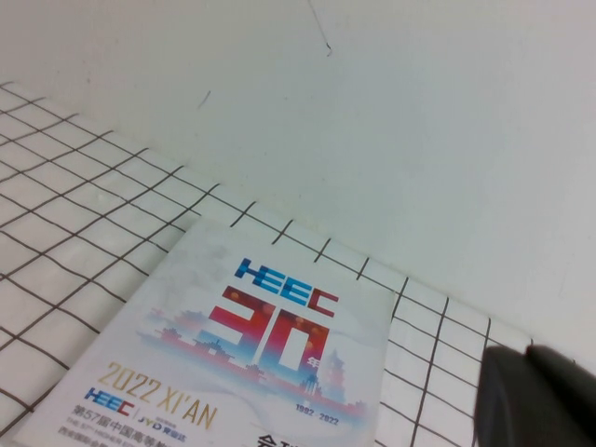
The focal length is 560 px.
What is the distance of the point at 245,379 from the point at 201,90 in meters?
0.35

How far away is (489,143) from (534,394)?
0.49 metres

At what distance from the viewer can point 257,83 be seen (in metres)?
0.61

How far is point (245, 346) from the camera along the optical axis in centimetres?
45.8

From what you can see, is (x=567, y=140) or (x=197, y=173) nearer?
(x=567, y=140)

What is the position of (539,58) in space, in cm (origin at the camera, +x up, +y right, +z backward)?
(15.2, 20.8, -48.8)

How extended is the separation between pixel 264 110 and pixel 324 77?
80 millimetres

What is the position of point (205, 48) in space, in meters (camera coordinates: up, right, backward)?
(0.202, -0.098, -0.611)

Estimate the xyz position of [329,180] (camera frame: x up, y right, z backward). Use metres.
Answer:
(0.062, 0.036, -0.626)

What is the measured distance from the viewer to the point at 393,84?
55.1 centimetres

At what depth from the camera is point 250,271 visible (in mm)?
539

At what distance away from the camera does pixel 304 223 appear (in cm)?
66.1

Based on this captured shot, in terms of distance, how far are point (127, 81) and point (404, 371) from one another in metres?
0.45

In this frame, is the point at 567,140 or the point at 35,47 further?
the point at 35,47

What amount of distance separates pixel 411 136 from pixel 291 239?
170mm

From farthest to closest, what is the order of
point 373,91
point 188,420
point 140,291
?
point 373,91, point 140,291, point 188,420

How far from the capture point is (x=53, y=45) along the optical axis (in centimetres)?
68.4

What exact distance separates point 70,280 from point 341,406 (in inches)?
9.56

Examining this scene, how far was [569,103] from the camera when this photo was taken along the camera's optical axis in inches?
19.61

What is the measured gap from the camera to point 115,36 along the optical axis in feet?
2.12

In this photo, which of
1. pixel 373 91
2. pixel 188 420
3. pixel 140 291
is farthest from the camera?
pixel 373 91

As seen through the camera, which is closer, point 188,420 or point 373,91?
point 188,420

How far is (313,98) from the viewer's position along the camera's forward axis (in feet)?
1.93
